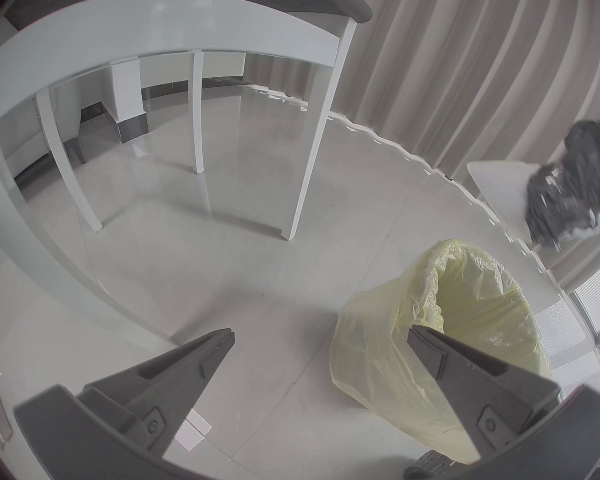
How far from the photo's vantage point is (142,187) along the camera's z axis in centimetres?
46.8

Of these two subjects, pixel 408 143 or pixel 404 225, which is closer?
pixel 404 225

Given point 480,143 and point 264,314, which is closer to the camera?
point 264,314

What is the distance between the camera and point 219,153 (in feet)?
2.12

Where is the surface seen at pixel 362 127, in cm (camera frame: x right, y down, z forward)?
(43.5, -80.5, 119.8)

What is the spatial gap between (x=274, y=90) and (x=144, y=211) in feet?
5.25

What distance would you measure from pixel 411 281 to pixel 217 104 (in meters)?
1.43

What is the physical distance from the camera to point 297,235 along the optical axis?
1.549 ft

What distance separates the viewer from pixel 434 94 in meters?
0.79

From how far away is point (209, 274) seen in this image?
363 mm

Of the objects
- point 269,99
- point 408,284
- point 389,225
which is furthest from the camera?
point 269,99

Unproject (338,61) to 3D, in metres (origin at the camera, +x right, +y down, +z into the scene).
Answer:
(0.045, -0.231, 0.187)

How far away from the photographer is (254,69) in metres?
1.39

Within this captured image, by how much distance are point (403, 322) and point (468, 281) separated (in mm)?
166

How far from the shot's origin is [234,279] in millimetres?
369

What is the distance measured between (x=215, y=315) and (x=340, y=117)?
1479mm

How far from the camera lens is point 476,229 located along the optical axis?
74.0 centimetres

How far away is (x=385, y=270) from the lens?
45.6 cm

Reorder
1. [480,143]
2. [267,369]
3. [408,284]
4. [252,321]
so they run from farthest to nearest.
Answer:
[480,143] > [252,321] > [267,369] > [408,284]

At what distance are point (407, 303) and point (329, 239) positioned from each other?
13.78 inches

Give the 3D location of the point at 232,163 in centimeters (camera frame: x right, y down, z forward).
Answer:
(-23.5, -26.5, 62.1)

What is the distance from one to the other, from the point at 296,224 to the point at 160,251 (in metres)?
0.31

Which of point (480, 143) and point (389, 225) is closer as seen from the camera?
point (389, 225)
